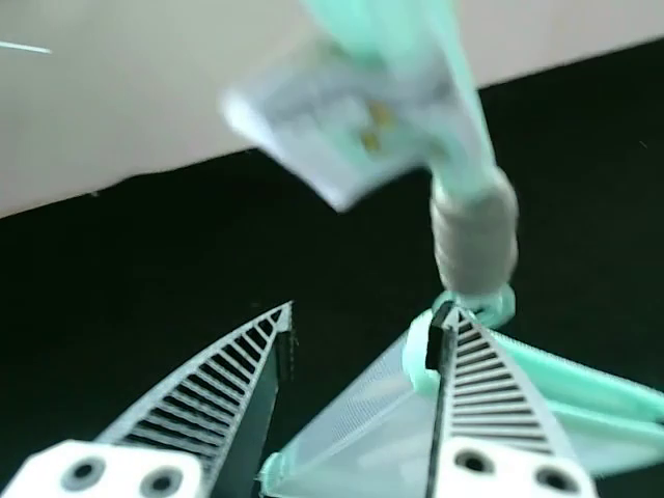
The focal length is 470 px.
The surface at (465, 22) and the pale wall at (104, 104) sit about 435 mm from each other.
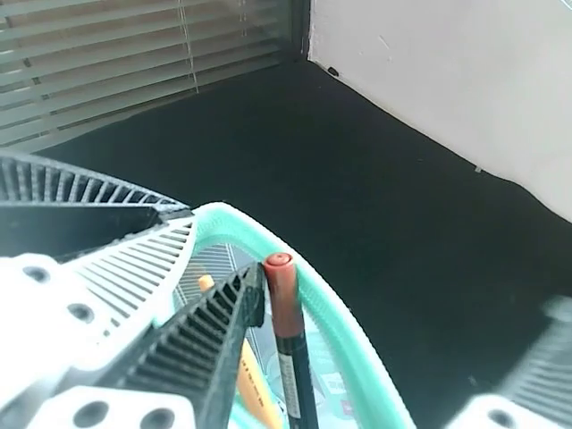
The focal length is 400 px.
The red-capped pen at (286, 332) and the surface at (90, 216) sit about 76 mm from each other.
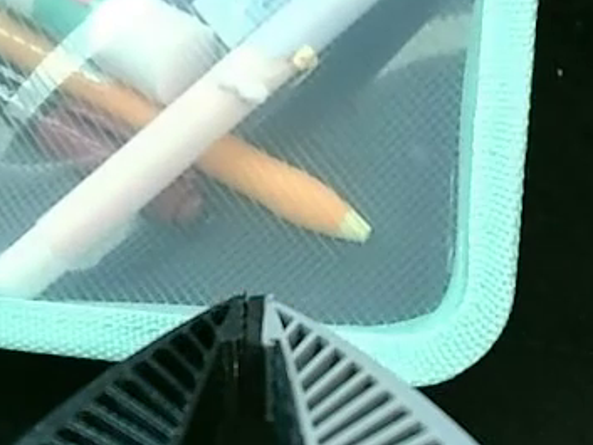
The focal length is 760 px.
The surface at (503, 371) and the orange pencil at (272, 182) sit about 69 mm from each other.
